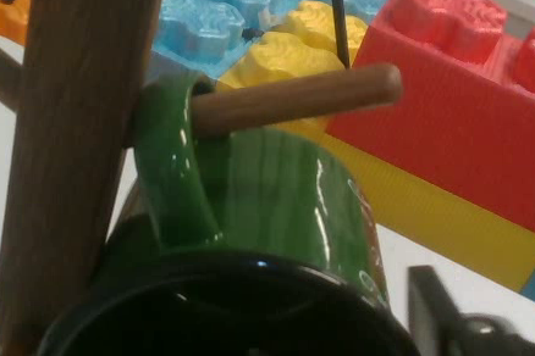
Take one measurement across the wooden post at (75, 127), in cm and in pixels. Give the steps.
True size ≈ 2.3 cm
Opposite edges: (17, 120), (124, 133)
Size in the image = √((124 - 17)² + (133 - 120)²) = 108 px
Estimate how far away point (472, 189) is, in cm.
86.7
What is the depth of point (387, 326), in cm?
15.4
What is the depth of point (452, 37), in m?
0.811
